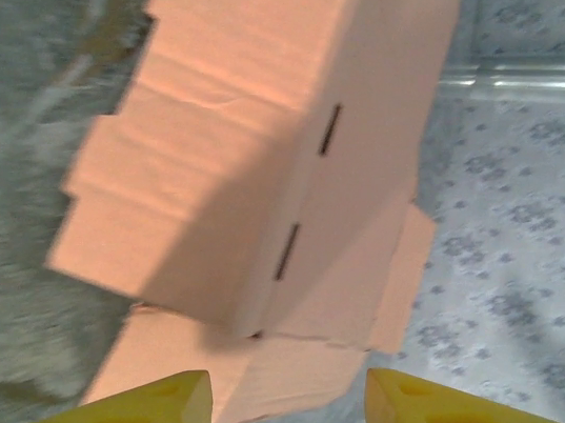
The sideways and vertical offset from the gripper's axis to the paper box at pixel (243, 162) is 0.9 centimeters to the left and 4.7 centimeters up.
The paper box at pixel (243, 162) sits 5.2 centimeters from the gripper's fingertips.
